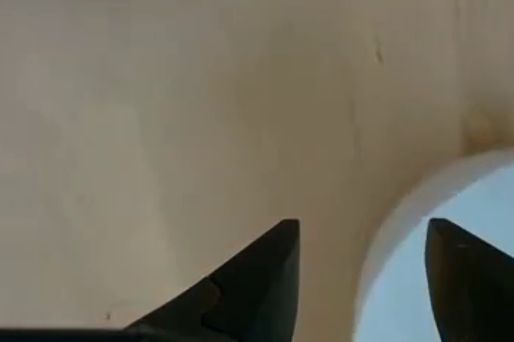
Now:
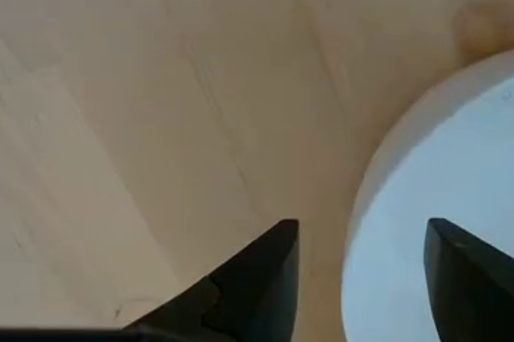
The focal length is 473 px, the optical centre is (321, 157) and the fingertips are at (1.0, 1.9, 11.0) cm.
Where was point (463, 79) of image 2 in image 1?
[464, 167]
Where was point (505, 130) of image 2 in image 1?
[494, 211]
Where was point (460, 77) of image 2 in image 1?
[461, 165]
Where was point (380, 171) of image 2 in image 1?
[389, 240]
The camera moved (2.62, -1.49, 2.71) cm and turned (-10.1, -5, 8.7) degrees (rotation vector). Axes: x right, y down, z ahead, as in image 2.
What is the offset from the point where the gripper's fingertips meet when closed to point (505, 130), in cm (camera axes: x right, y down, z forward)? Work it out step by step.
Same point in image 1: (494, 211)
Lens distortion: small
Without the rotation = (494, 211) rotated by (10.1, 5, -8.7) degrees = (543, 97)
Disparity in x = 543 - 505 = 38 px
Pixels from centre = 543 - 321 = 222 px
Depth = (focal length · move right - pixels from centre · move ahead) / disparity = (473 · 2.62 - 222 · 2.71) / 38 = (1239.26 - 601.62) / 38 = 637.64 / 38 = 16.8 cm
Right of the camera = (x - centre x) · depth / focal length = (505 - 321) · 16.8 / 473 = 6.5 cm
Down from the camera = (y - centre y) · depth / focal length = (130 - 157) · 16.8 / 473 = -1.0 cm
From the fingertips = (right, down, depth) - fingertips = (6.5, -1.0, 16.8) - (1.0, 1.9, 11.0) = (5.5, -2.9, 5.8) cm
Is that point where the fingertips would close? no
